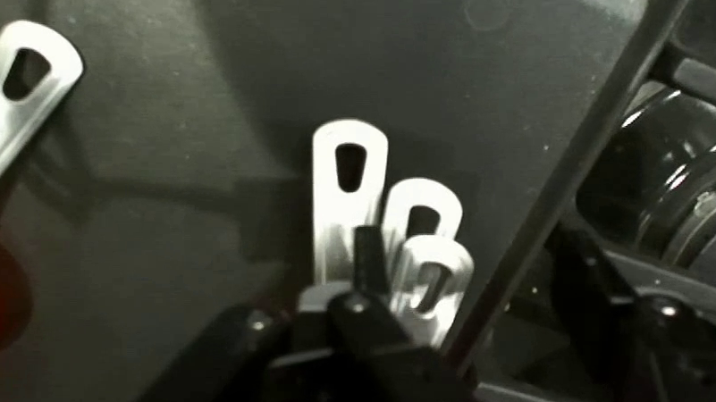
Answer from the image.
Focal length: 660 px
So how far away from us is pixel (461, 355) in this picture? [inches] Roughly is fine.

9 in.

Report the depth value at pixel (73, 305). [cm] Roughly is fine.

21 cm.

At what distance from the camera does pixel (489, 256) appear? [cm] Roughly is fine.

21 cm.

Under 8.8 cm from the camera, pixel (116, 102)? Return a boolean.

False

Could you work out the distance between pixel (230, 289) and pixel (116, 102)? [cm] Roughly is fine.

7 cm.

